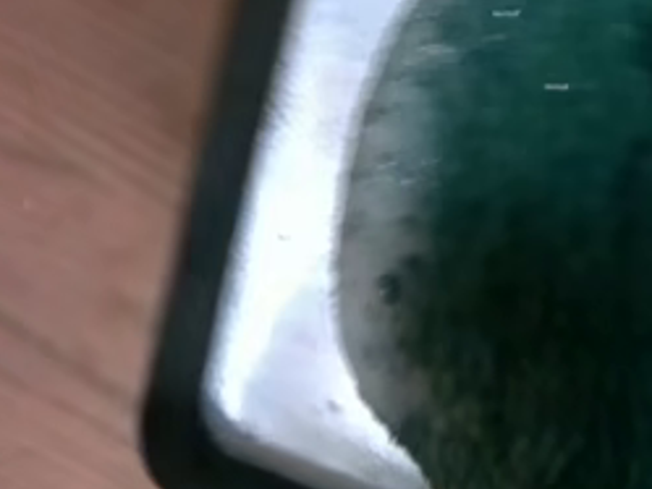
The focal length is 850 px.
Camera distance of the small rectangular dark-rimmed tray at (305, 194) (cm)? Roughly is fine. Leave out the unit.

28

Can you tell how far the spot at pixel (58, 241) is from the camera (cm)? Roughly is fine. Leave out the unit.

33

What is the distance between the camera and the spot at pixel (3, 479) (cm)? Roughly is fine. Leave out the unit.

37

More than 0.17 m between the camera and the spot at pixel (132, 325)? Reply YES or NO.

YES

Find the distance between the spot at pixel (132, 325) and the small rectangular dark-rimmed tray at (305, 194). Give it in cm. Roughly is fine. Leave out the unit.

9

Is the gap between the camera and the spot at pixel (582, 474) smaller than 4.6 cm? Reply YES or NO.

NO

